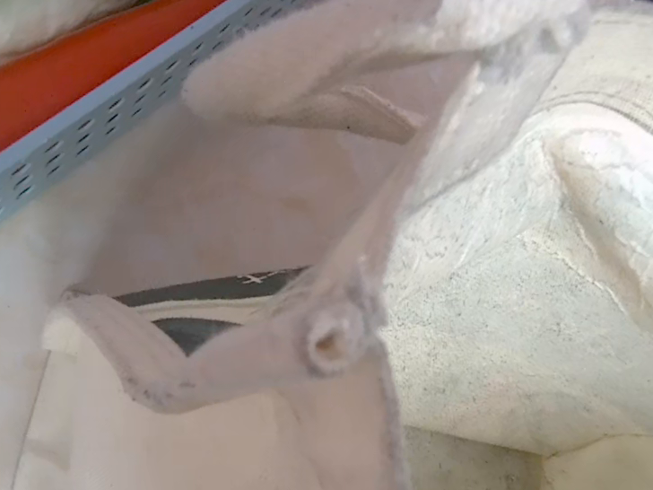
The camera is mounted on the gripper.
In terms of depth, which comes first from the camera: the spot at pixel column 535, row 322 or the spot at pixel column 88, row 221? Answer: The spot at pixel column 535, row 322.
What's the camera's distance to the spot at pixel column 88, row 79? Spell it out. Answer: Ten inches.
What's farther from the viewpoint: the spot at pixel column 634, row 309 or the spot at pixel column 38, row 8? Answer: The spot at pixel column 38, row 8.
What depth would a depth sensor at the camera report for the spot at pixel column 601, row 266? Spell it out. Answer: Eight inches.
